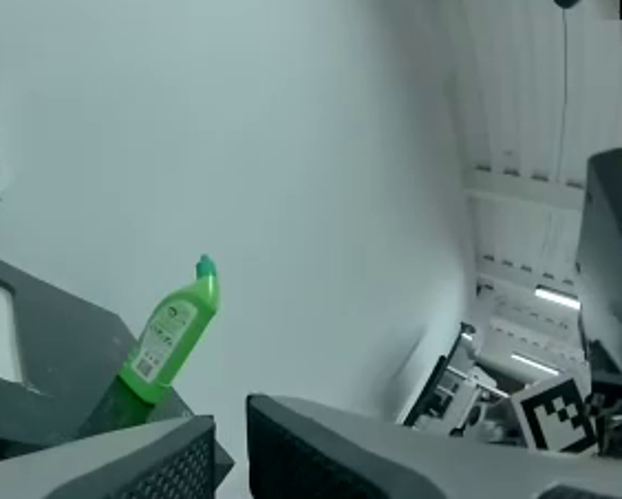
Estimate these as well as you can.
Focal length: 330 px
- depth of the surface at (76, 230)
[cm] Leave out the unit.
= 60.4
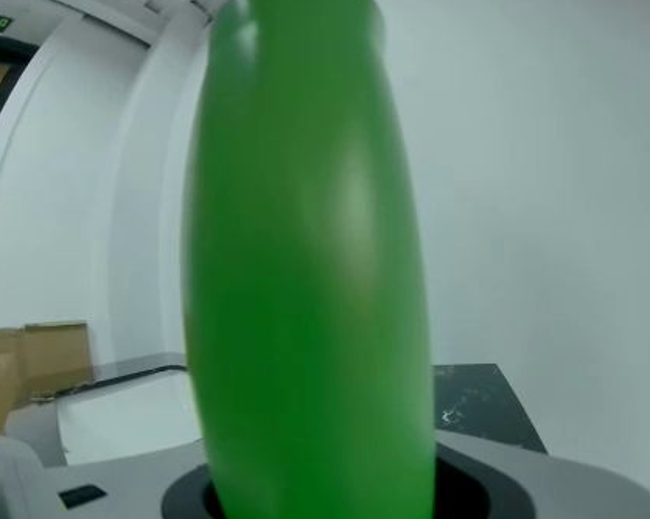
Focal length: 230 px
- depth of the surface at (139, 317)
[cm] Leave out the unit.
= 72.2
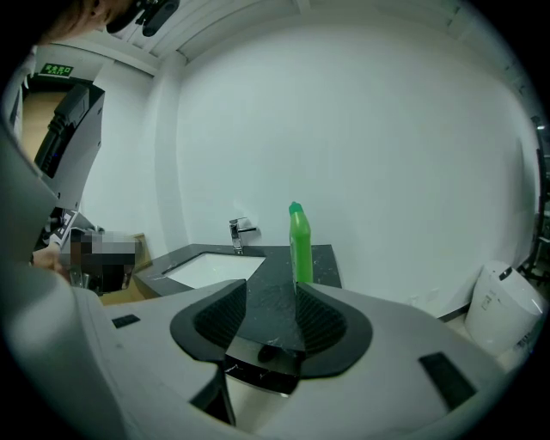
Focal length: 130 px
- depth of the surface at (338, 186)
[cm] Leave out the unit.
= 55.5
